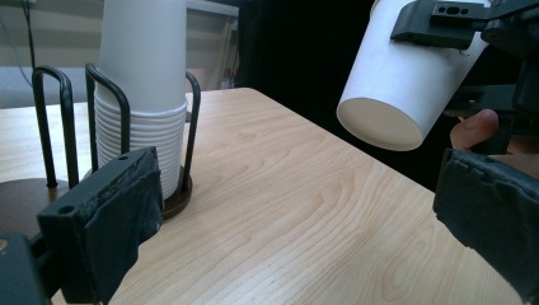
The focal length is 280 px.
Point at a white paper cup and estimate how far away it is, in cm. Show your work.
Location: (407, 76)
Edges: (357, 56), (448, 101)
Apparent size = √((448 - 357)² + (101 - 56)²) = 102 px
Physical size ≈ 5.8 cm
Distance = focal length · physical size / apparent size = 280 · 5.8 / 102 = 15.9 cm
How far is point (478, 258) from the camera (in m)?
0.347
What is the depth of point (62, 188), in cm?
25.8
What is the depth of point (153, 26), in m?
0.193
